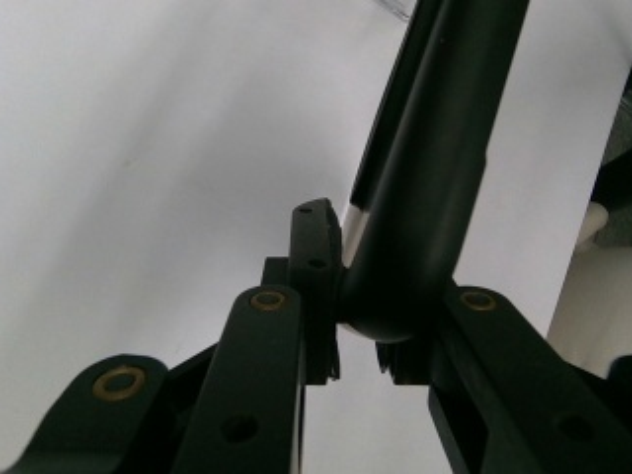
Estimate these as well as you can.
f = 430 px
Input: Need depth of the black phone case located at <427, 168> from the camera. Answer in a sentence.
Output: The depth of the black phone case located at <427, 168> is 7.3 cm.
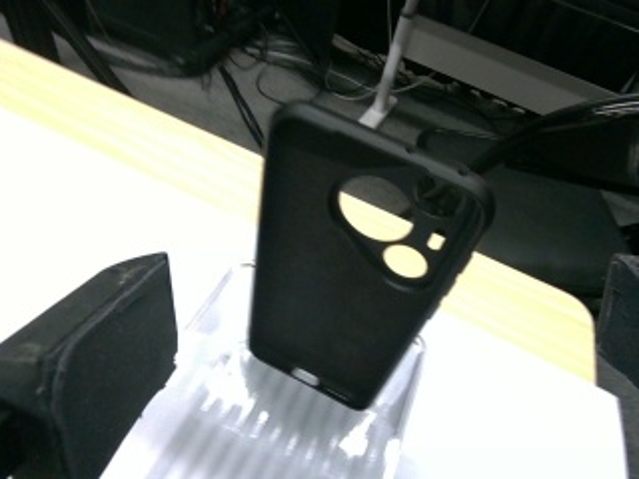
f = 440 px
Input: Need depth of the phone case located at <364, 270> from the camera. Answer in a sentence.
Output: The depth of the phone case located at <364, 270> is 16.9 cm.
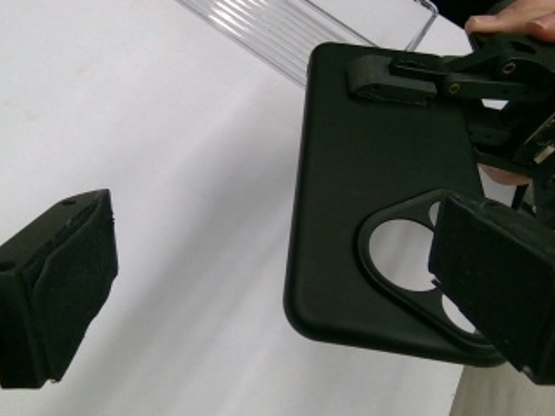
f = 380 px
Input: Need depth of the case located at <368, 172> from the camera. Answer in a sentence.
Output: The depth of the case located at <368, 172> is 15.8 cm.
